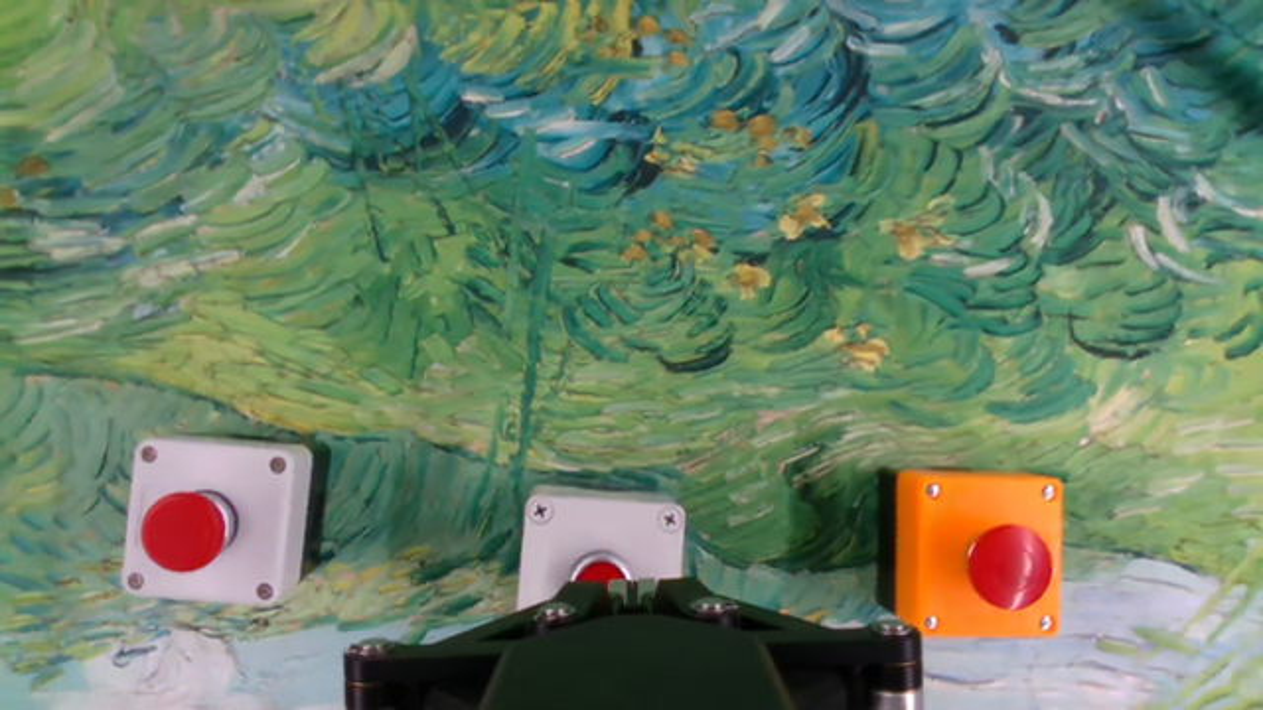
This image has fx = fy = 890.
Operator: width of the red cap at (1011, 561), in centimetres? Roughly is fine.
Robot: Best guess: 4 cm.
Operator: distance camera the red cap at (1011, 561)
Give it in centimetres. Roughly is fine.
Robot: Somewhere near 42 cm.
